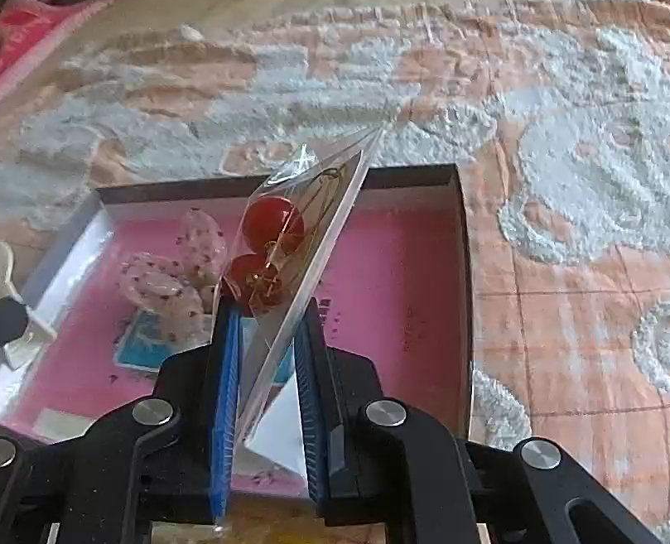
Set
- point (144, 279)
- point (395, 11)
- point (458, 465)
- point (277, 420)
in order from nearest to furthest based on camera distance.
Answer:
point (458, 465) → point (277, 420) → point (144, 279) → point (395, 11)

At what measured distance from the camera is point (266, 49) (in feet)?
1.97

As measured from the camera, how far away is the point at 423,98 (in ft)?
1.53

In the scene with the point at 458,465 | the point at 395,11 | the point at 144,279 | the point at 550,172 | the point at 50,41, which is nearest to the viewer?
the point at 458,465

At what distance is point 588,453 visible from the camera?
0.748ft

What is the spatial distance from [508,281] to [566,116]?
7.95 inches

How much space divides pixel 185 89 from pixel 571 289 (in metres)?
0.48

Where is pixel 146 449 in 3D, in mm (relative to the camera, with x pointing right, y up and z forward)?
(-28, -28, 71)

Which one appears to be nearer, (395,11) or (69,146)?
(69,146)

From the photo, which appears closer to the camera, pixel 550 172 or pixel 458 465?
pixel 458 465

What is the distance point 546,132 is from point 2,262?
41.0cm

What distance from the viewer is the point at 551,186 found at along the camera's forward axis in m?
0.36

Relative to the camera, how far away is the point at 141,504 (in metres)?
0.07

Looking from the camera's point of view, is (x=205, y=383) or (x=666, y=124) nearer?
(x=205, y=383)

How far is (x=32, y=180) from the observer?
502mm

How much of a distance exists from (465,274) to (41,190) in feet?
1.47

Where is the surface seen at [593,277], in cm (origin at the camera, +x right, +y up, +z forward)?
(16.6, -0.9, 29.8)

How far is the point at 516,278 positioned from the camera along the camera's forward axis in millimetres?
311

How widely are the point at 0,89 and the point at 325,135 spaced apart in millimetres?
709

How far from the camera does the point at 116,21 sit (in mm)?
918

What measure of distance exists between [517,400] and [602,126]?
0.27 meters

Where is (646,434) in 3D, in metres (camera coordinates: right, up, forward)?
(0.167, -0.092, 0.225)

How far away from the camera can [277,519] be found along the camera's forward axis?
24.1 cm
